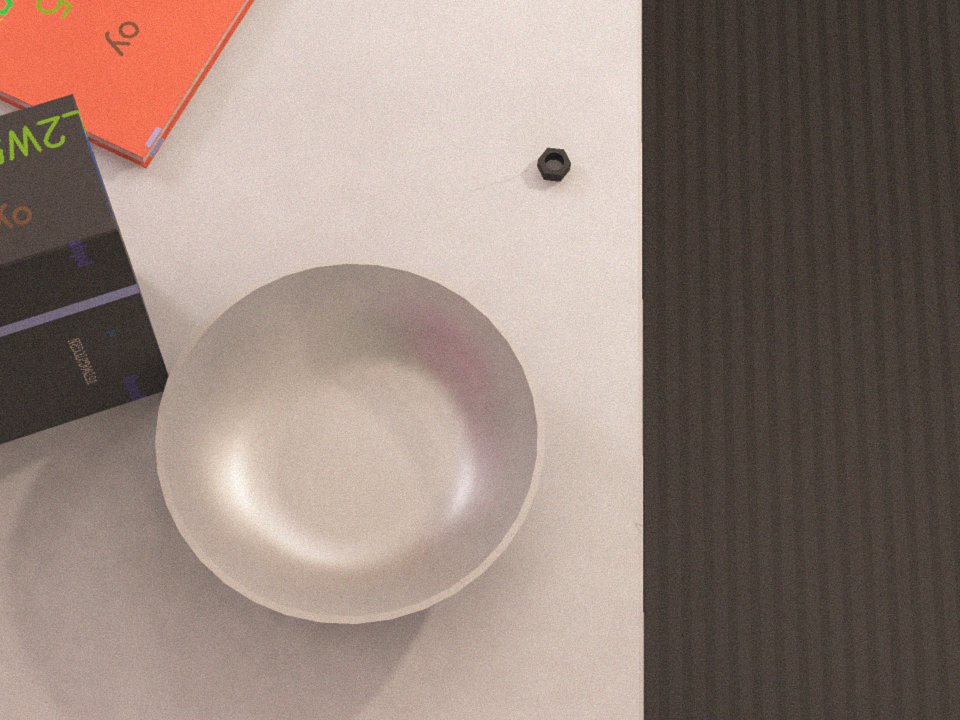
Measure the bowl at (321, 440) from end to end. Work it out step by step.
Real size ≈ 15.3 cm
Opposite edges: (155, 440), (544, 440)
Size in the image = 544 - 155 = 389 px
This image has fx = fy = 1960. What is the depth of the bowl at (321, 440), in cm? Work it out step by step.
Depth = focal length × real size / size in the image = 1960 × 15.3 / 389 = 77.1 cm
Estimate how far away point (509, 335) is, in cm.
79.1
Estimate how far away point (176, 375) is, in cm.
78.2
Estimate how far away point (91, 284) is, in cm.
71.0
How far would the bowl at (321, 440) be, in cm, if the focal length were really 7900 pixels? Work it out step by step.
Depth = focal length × real size / size in the image = 7900 × 15.3 / 389 = 310.7 cm
